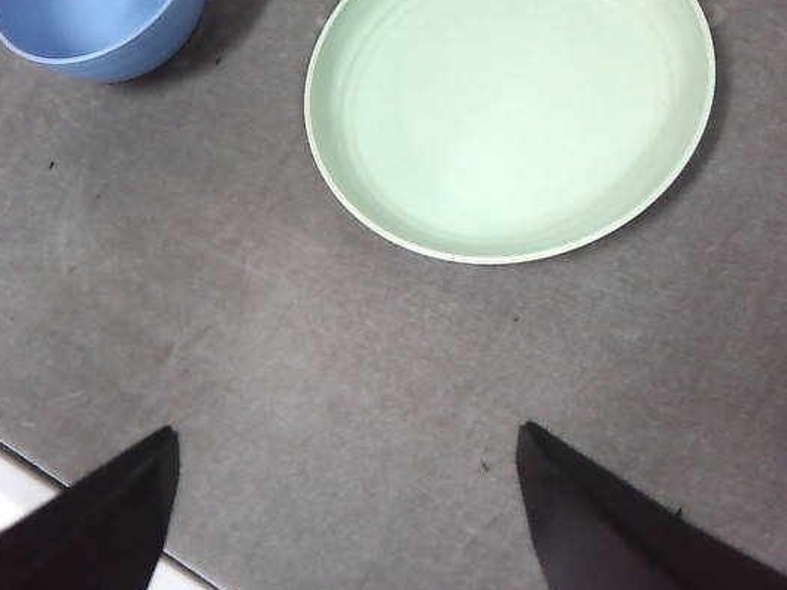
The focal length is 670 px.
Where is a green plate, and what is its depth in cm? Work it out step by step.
Position in the image: (509, 85)
Edges: (306, 96), (711, 96)
Span in pixels = 711 - 306 = 405 px
True span ~ 19.8 cm
Distance from the camera = focal length * true span / span in pixels = 670 * 19.8 / 405 = 32.8 cm
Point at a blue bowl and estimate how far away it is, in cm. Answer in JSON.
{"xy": [102, 12], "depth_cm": 43.8}
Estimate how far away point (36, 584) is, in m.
0.076
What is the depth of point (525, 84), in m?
0.360
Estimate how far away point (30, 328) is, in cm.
38.9
